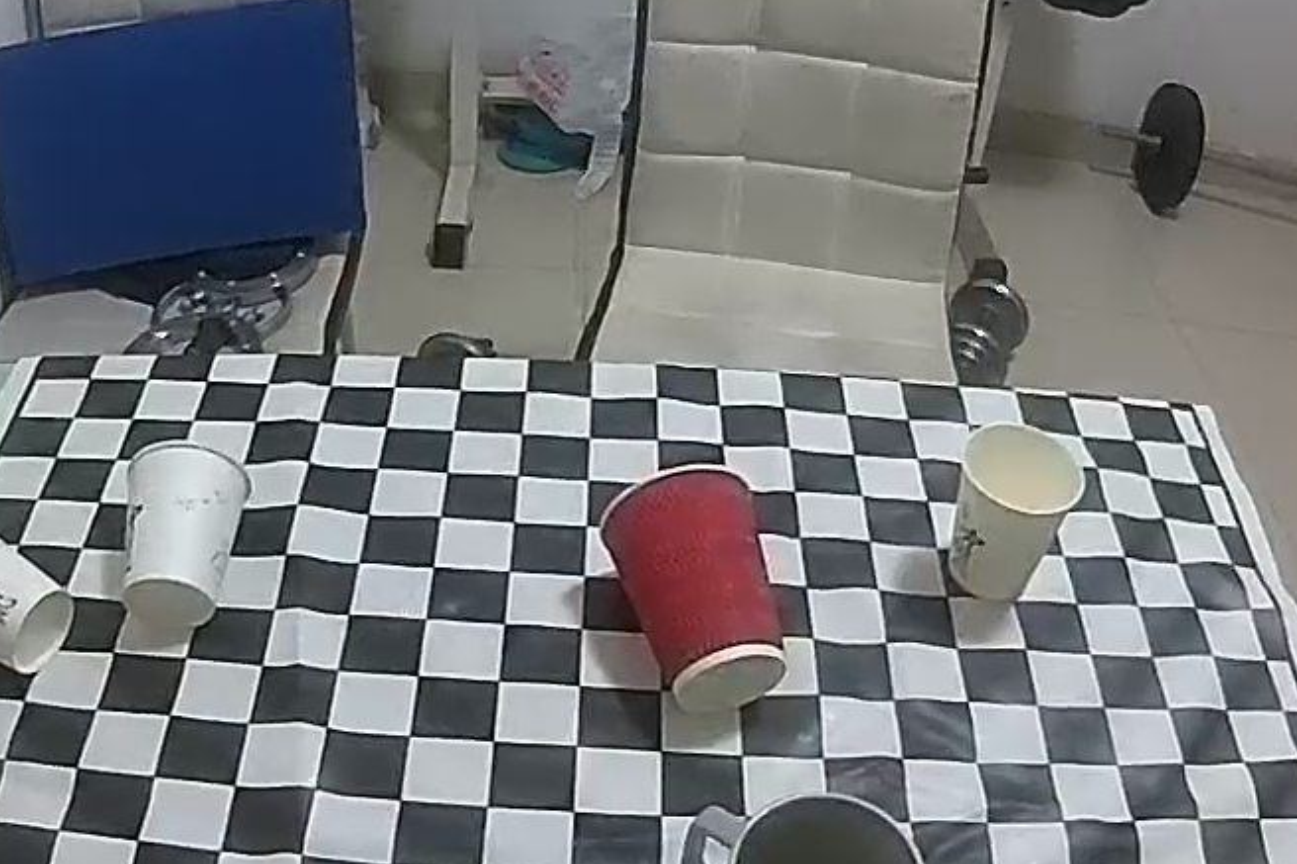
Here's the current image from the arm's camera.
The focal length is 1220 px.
(1) Would a person carrying the red paper cup at (679,538) over to the white paper cup at (1019,475) have to move it toward the right or the left side of the photo?
Solution: Right
(2) Is the red paper cup at (679,538) less than 100 mm wide from edge to edge? (Y/N)
Solution: Y
